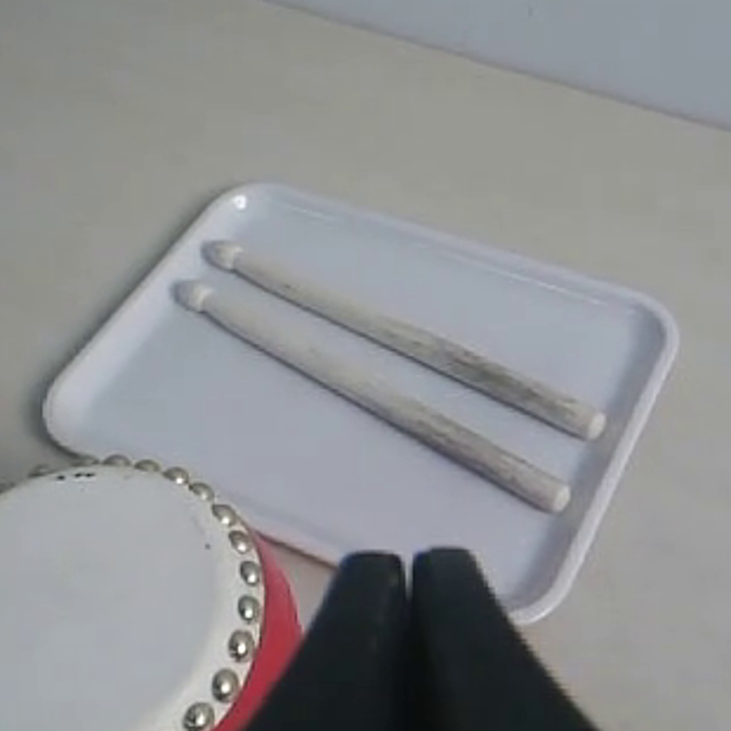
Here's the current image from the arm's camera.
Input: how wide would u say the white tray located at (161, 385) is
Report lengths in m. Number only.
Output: 0.266
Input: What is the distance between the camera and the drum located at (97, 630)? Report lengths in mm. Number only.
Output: 371
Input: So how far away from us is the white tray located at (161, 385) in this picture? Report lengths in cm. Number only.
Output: 57.3
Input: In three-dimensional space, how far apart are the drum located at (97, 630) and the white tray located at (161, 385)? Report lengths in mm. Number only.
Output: 213
